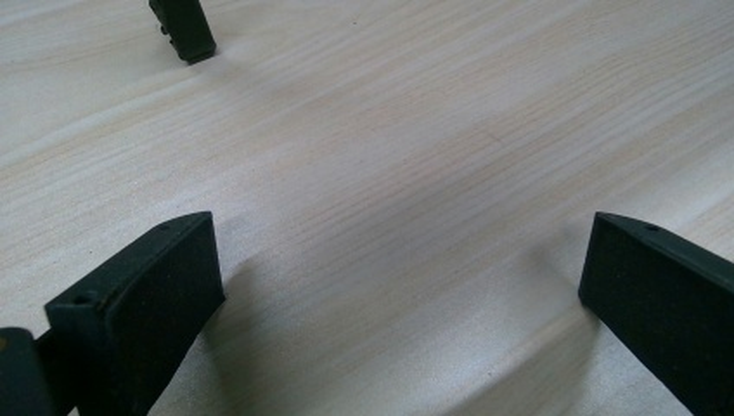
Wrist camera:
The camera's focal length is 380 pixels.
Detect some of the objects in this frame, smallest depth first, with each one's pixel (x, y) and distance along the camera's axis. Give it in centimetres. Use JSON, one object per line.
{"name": "black plastic part", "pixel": [116, 338], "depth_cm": 6.1}
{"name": "black plastic part", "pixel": [667, 297], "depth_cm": 6.8}
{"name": "black plastic part", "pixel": [187, 26], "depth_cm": 12.2}

